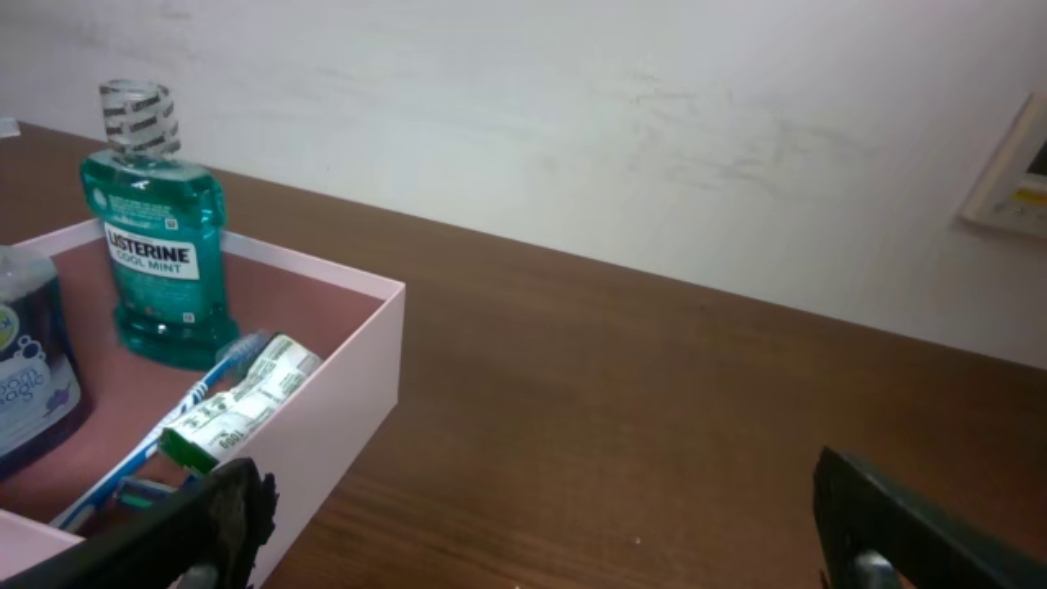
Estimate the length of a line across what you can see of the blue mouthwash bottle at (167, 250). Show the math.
Actual size ≈ 17.6 cm
Edges: (126, 81), (196, 369)
Size in pixels = √((196 - 126)² + (369 - 81)²) = 296 px
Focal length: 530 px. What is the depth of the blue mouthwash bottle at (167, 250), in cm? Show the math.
Distance = focal length × actual size / size in pixels = 530 × 17.6 / 296 = 31.5 cm
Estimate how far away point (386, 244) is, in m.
0.566
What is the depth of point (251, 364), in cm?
31.3
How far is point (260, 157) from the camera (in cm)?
65.4
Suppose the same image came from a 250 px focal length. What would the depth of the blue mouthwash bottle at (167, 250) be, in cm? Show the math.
Distance = focal length × actual size / size in pixels = 250 × 17.6 / 296 = 14.9 cm
